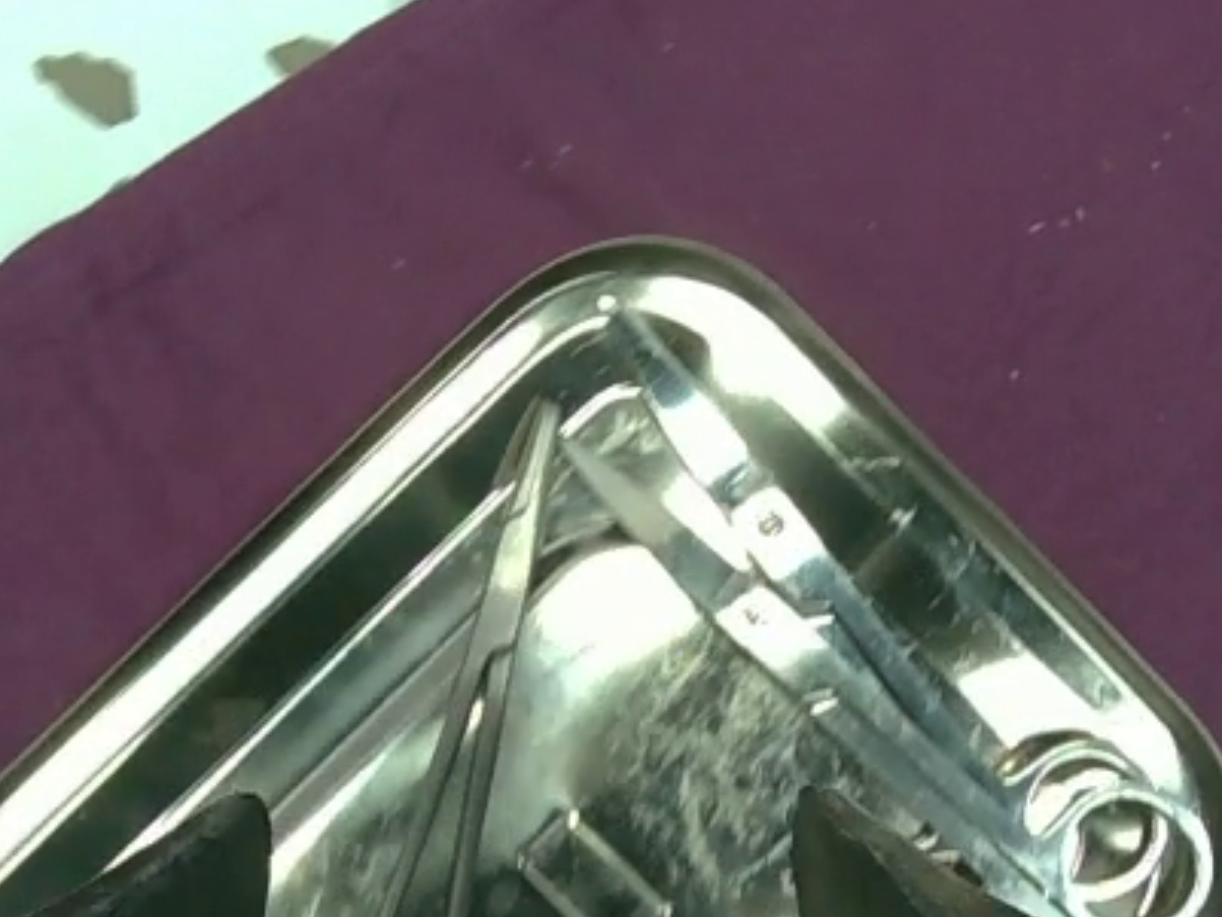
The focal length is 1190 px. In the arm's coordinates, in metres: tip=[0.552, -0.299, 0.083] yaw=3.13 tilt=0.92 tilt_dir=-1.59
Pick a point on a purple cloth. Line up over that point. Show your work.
Purple cloth: at (1129, 172)
Where the gripper would land: (545, 776)
Error right in the image ≈ 0.108 m
Error up in the image ≈ 0.111 m
Image right, in the arm's axes = (cos(yaw), sin(yaw)) = (cos(3.13), sin(3.13)) = (-1.000, 0.012)
Image up, in the arm's axes = (-sin(yaw), cos(yaw)) = (-0.012, -1.000)
Move = error right * image right + error up * image up = 0.108 * (-1.000, 0.012) + 0.111 * (-0.012, -1.000) = (-0.109, -0.110) m
Target = tip + move = (0.552, -0.299) + (-0.109, -0.110) = (0.443, -0.409) m
Distance to move = sqrt((-0.109)^2 + (-0.110)^2) = 0.155 m
Lined up already (within 0.02 m)? 0.155 >= 0.02, so no
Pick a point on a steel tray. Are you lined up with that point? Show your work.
Steel tray: at (656, 741)
Where the gripper would land: (545, 776)
Error right in the image ≈ 0.020 m
Error up in the image ≈ 0.006 m
Image right, in the arm's axes = (cos(yaw), sin(yaw)) = (cos(3.13), sin(3.13)) = (-1.000, 0.012)
Image up, in the arm's axes = (-sin(yaw), cos(yaw)) = (-0.012, -1.000)
Move = error right * image right + error up * image up = 0.020 * (-1.000, 0.012) + 0.006 * (-0.012, -1.000) = (-0.020, -0.006) m
Target = tip + move = (0.552, -0.299) + (-0.020, -0.006) = (0.532, -0.305) m
Distance to move = sqrt((-0.020)^2 + (-0.006)^2) = 0.021 m
Lined up (within 0.02 m)? 0.021 >= 0.02, so no
